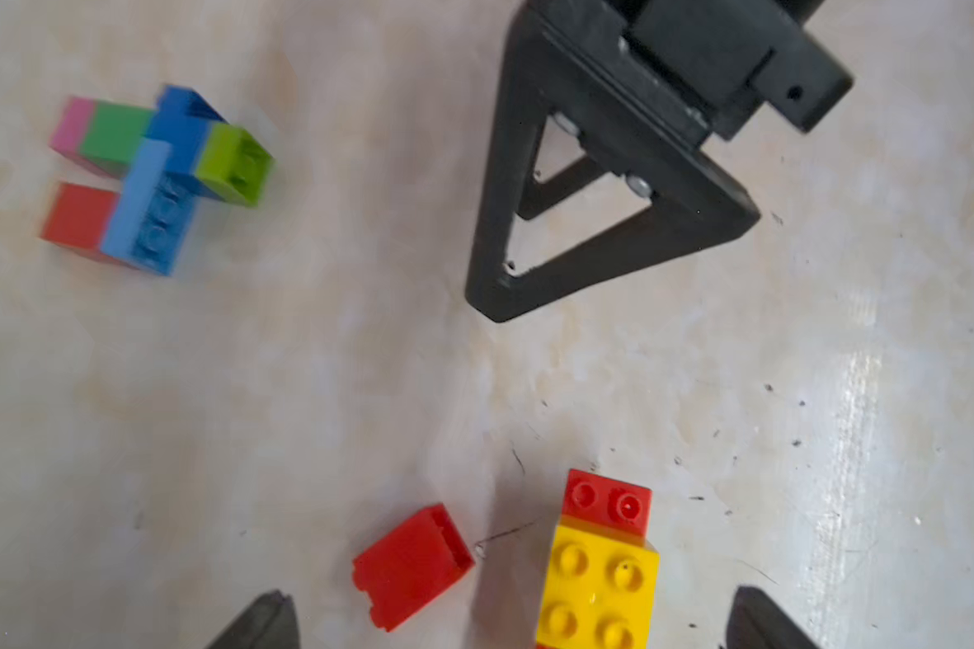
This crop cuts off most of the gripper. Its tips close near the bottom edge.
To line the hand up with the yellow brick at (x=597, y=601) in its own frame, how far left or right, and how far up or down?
28 mm to the right and 56 mm down
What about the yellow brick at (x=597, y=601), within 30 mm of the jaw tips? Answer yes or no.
no
